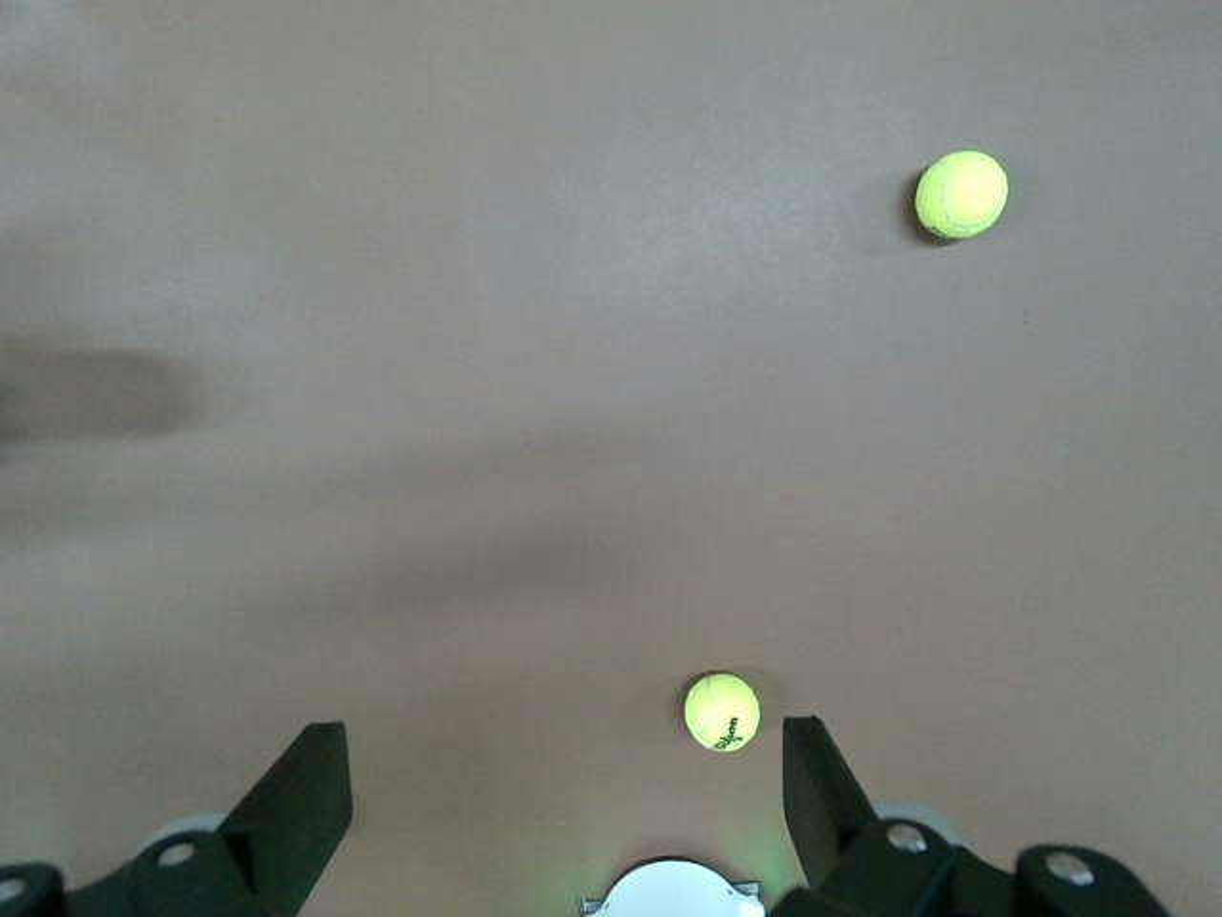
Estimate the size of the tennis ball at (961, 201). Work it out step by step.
Actual span: about 6.4 cm
Opposite edges: (961, 151), (961, 237)
Span in the image = 237 - 151 = 86 px
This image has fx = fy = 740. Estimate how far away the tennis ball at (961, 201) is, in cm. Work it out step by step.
Distance from the camera = focal length * actual span / span in the image = 740 * 6.4 / 86 = 55.1 cm
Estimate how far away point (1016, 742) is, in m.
0.71
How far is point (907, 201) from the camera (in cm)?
61.4
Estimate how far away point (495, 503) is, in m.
0.67
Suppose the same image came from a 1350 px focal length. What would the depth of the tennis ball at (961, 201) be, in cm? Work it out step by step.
Distance from the camera = focal length * actual span / span in the image = 1350 * 6.4 / 86 = 100.5 cm
